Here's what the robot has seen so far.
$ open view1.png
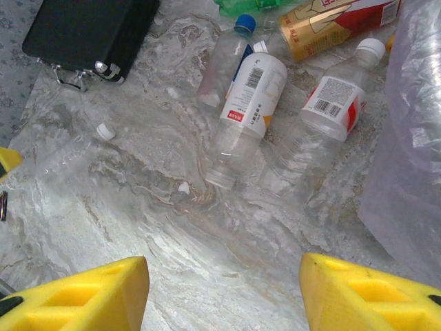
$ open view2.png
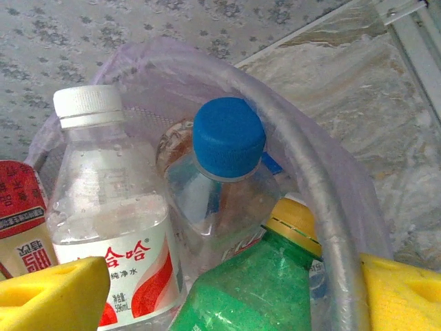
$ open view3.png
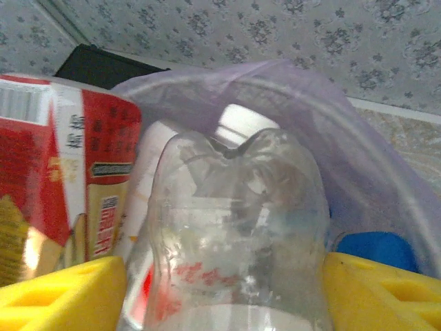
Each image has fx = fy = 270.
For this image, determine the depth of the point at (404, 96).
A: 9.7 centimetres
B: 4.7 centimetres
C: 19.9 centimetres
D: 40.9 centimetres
D
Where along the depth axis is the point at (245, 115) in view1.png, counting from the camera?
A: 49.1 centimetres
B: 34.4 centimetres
B
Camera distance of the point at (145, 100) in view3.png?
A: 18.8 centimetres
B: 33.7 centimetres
A
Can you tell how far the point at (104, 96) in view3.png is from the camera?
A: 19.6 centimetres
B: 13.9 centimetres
B
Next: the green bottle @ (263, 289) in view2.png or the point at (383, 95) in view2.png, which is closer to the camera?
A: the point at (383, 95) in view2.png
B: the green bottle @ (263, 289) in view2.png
B
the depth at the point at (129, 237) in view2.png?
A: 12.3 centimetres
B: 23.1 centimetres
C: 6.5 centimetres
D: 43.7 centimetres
A
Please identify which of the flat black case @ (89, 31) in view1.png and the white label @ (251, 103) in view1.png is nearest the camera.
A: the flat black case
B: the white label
B
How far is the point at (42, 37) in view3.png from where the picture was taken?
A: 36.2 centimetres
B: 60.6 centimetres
B
